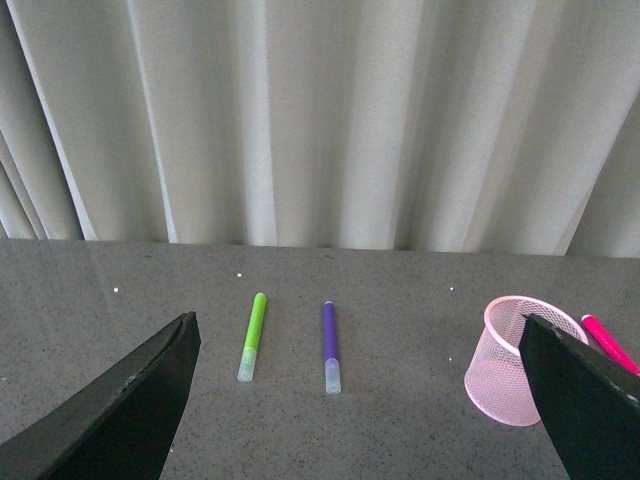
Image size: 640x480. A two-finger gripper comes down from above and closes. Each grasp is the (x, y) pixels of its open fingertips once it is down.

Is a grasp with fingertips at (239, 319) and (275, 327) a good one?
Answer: Yes

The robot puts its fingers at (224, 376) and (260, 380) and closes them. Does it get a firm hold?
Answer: No

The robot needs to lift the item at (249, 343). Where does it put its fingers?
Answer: [[240, 333], [269, 334]]

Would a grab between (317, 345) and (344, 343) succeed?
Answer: Yes

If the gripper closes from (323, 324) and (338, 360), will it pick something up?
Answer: No

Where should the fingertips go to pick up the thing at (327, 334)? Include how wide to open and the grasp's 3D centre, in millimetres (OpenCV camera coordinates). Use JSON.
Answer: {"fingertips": [[314, 344], [347, 345]], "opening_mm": 38, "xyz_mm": [13, 117, 471]}

